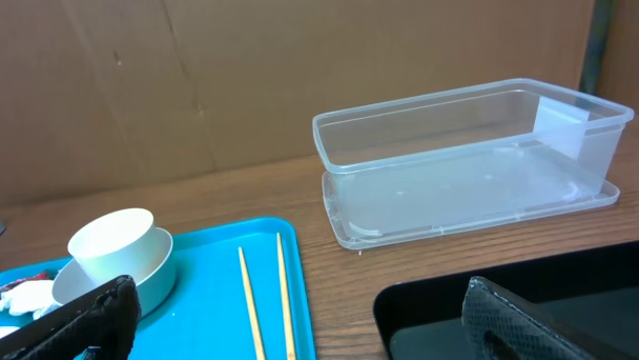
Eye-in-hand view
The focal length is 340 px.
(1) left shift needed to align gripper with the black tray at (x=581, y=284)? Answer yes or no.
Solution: no
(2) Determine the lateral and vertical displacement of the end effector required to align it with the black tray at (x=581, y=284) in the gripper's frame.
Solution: Shift 22.9 cm right and 12.9 cm down.
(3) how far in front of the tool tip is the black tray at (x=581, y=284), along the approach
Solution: Around 14.2 cm forward.
